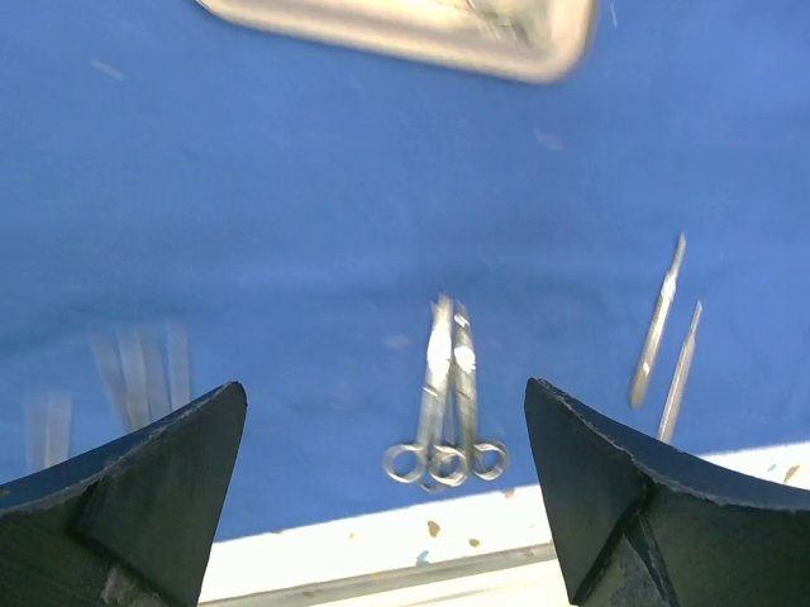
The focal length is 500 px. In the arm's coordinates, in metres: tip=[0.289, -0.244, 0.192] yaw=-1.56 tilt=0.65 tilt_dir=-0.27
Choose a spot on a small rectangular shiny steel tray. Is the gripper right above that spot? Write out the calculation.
Small rectangular shiny steel tray: pixel (529, 41)
Going straight down, the gripper lands at: (339, 288)
Error right in the image ≈ 0.122 m
Error up in the image ≈ 0.153 m
Image right, in the arm's axes = (cos(yaw), sin(yaw)) = (cos(-1.56), sin(-1.56)) = (0.011, -1.000)
Image up, in the arm's axes = (-sin(yaw), cos(yaw)) = (1.000, 0.011)
Move = error right · image right + error up · image up = 0.122 · (0.011, -1.000) + 0.153 · (1.000, 0.011) = (0.154, -0.120) m
Target = tip + move = (0.289, -0.244) + (0.154, -0.120) = (0.443, -0.364) m
Length of the move = √(0.154² + (-0.120)²) = 0.195 m
Lined up (within 0.02 m)? 0.195 ≥ 0.02, so no
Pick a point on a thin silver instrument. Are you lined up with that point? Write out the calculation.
Thin silver instrument: pixel (671, 281)
Going straight down, the gripper lands at: (339, 288)
Error right in the image ≈ 0.246 m
Error up in the image ≈ -0.004 m
Image right, in the arm's axes = (cos(yaw), sin(yaw)) = (cos(-1.56), sin(-1.56)) = (0.011, -1.000)
Image up, in the arm's axes = (-sin(yaw), cos(yaw)) = (1.000, 0.011)
Move = error right · image right + error up · image up = 0.246 · (0.011, -1.000) + (-0.004) · (1.000, 0.011) = (-0.001, -0.246) m
Target = tip + move = (0.289, -0.244) + (-0.001, -0.246) = (0.288, -0.490) m
Length of the move = √((-0.001)² + (-0.246)²) = 0.246 m
Lined up (within 0.02 m)? 0.246 ≥ 0.02, so no
